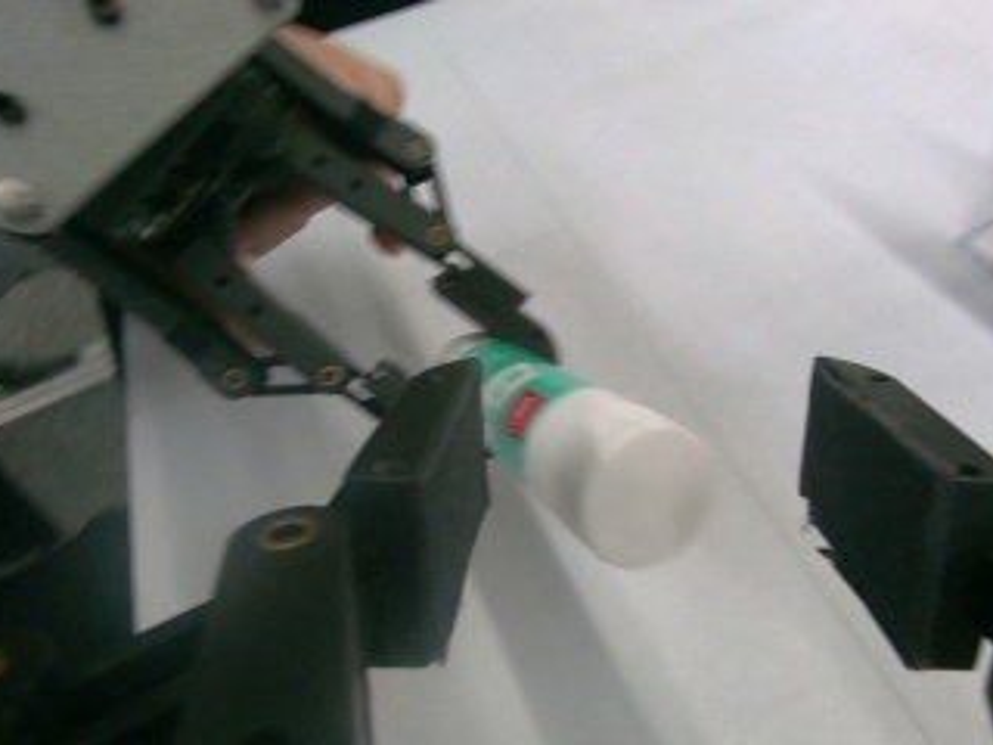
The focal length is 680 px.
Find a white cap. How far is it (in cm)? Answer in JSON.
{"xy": [622, 467], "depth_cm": 12.0}
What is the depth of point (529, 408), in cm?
13.9
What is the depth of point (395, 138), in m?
0.17
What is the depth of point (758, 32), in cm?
37.6
